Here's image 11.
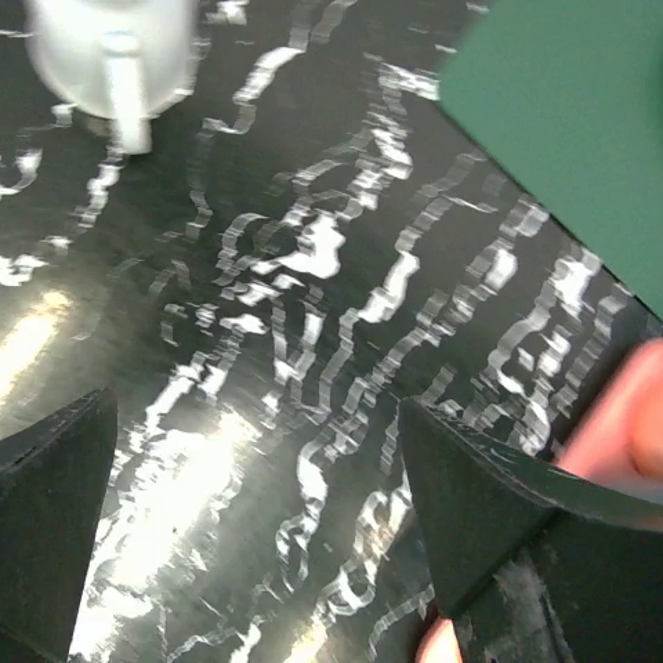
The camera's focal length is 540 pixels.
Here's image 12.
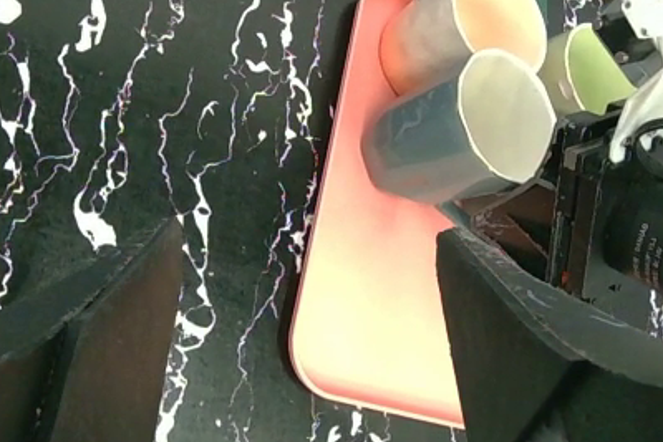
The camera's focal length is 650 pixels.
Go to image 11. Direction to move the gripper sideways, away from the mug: right.
